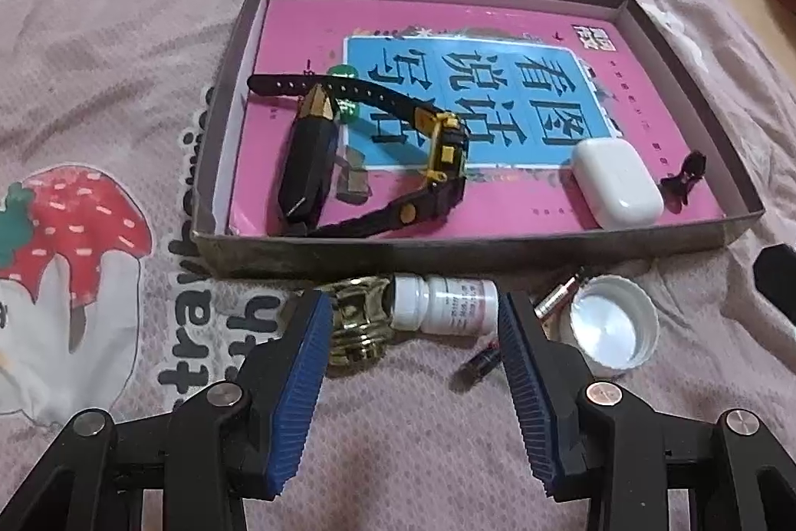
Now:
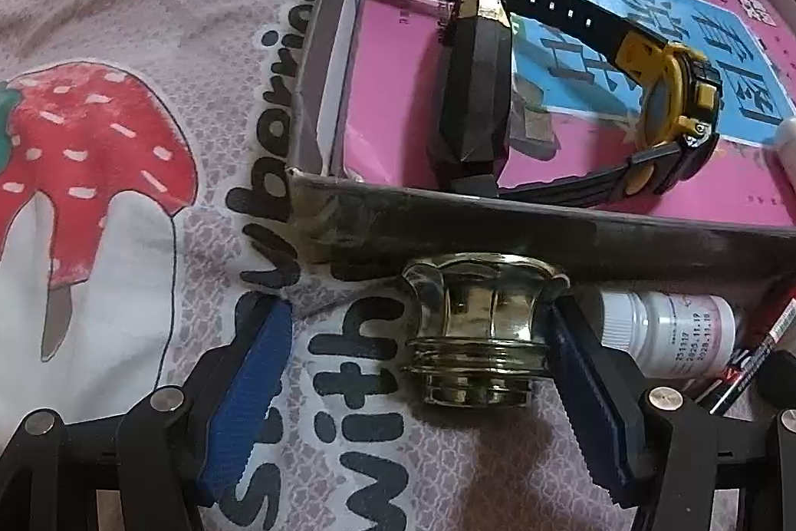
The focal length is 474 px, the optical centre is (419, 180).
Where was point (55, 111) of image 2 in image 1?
[58, 201]
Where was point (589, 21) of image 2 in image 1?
[393, 102]
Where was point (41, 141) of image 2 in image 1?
[53, 222]
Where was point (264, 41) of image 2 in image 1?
[185, 140]
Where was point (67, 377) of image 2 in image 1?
[86, 361]
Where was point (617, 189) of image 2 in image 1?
[393, 221]
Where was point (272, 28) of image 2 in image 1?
[189, 131]
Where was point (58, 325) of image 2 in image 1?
[78, 331]
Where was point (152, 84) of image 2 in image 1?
[117, 179]
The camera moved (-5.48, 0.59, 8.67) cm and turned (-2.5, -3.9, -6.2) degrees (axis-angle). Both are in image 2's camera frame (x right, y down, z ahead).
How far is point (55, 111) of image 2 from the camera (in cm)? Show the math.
In image 1: (58, 201)
Lens distortion: too large to triangulate
Estimated depth: about 12.6 cm
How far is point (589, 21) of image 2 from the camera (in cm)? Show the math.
In image 1: (393, 102)
Lens distortion: too large to triangulate
Estimated depth: about 16.2 cm
